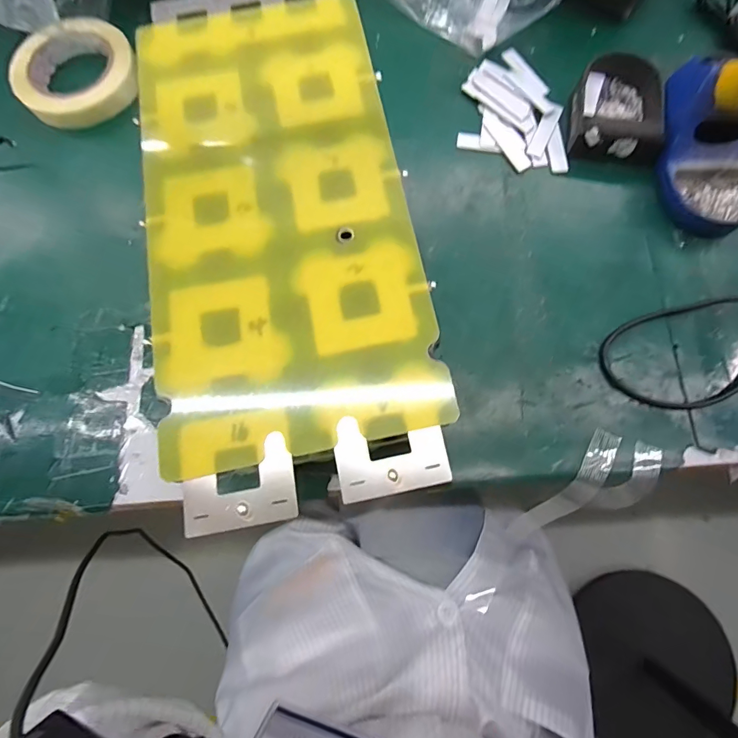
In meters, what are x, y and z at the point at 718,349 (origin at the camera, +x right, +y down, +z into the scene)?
(0.288, -0.016, 0.322)

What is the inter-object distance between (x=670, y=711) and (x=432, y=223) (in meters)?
1.10

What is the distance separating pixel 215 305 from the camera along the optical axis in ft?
0.70

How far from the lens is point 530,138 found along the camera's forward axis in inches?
14.86

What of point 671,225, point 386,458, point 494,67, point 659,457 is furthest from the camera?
point 494,67

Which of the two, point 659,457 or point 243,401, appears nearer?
point 243,401

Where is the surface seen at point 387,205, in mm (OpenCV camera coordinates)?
(10, -89, 218)

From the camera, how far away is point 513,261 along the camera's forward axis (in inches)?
14.00

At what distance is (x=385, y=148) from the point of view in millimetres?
225

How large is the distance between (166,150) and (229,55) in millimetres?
76

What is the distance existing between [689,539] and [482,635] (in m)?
0.91

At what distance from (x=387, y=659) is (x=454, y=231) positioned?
0.39 m

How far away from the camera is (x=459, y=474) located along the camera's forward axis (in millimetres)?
319

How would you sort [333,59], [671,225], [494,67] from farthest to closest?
1. [494,67]
2. [671,225]
3. [333,59]

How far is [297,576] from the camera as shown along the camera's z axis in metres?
0.46

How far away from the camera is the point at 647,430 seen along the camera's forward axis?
314 millimetres

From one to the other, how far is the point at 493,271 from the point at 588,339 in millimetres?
98

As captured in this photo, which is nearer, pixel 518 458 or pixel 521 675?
pixel 518 458

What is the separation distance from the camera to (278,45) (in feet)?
0.82

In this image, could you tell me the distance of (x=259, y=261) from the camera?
0.716 feet

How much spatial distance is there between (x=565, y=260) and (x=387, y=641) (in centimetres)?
37.9

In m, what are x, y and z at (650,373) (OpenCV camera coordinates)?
(0.231, 0.003, 0.325)
